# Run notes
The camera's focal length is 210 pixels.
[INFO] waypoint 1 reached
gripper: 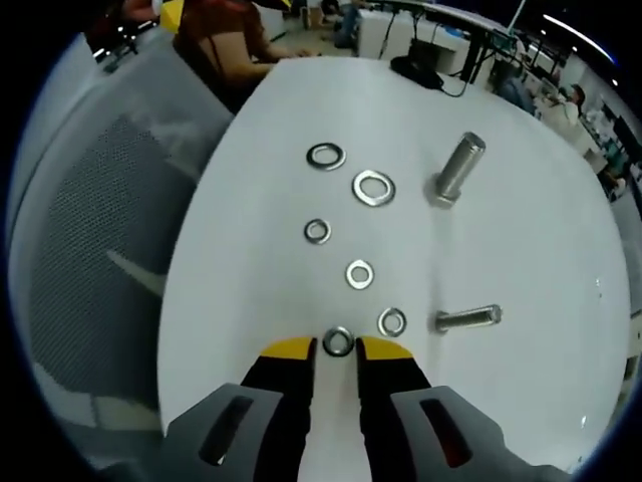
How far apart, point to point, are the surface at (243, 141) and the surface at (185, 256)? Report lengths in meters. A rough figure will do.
0.13 meters.
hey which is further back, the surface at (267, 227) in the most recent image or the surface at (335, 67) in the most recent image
The surface at (335, 67) in the most recent image.
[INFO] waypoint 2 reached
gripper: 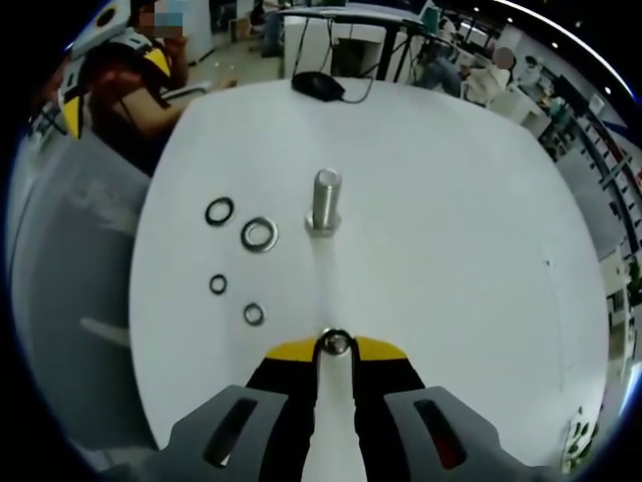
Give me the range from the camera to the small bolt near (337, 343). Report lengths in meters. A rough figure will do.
0.12 meters.
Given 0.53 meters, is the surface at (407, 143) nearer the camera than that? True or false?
True.
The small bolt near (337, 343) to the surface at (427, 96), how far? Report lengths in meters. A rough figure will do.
0.55 meters.
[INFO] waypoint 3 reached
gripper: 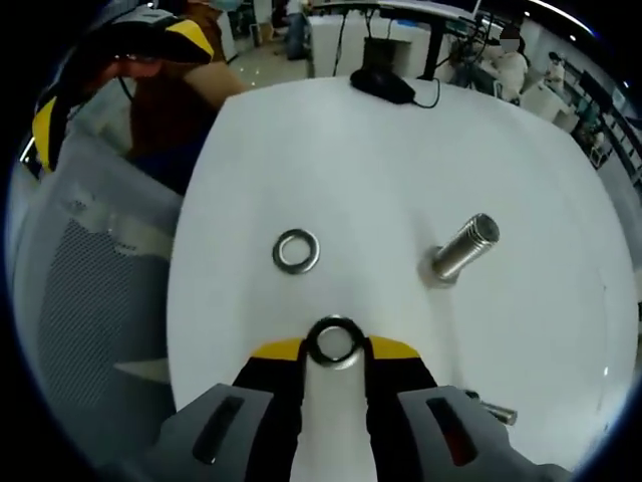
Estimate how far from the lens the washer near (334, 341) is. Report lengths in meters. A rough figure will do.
0.13 meters.
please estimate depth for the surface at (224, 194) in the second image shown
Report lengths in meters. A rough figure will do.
0.21 meters.
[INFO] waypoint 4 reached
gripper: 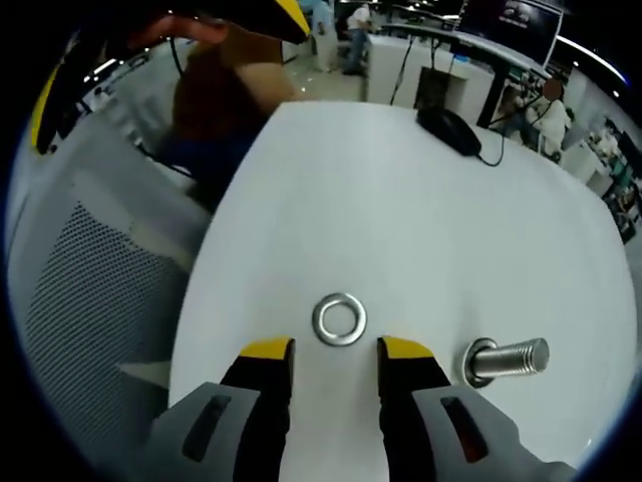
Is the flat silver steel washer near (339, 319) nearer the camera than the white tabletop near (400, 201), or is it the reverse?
The flat silver steel washer.
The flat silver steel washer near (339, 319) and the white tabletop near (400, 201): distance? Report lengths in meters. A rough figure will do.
0.12 meters.
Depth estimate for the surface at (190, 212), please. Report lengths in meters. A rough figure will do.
0.17 meters.
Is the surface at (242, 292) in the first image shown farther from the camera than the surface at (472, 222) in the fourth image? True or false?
False.
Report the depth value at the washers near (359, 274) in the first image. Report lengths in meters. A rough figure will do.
0.14 meters.
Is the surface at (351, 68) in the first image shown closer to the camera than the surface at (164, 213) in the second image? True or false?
False.
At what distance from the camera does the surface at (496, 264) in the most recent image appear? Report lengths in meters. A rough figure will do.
0.15 meters.
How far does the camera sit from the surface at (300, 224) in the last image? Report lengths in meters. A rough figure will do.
0.17 meters.
